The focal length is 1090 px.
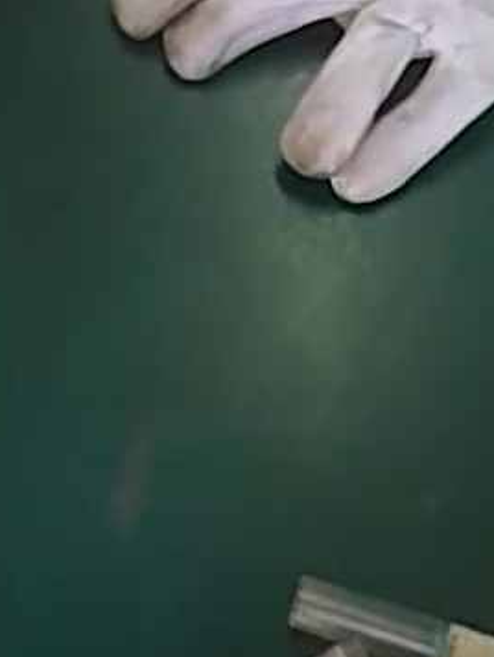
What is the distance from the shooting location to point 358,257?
31.6 centimetres

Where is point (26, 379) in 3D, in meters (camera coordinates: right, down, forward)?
(-0.059, 0.013, 0.299)

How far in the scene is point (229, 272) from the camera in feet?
1.00

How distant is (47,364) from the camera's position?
0.30 metres

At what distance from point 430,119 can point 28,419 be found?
140mm

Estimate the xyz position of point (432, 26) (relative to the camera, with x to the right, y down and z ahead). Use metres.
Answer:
(0.054, -0.088, 0.308)

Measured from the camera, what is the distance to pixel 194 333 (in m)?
0.30

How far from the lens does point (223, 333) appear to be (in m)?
0.30

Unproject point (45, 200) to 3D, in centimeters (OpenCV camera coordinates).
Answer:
(-6.0, -3.8, 32.1)

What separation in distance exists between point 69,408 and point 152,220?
59 mm

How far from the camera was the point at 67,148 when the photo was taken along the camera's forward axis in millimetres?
328

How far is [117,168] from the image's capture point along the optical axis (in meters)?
0.32

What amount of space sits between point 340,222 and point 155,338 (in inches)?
2.60

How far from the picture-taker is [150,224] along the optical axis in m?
0.32

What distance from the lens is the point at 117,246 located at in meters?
0.32
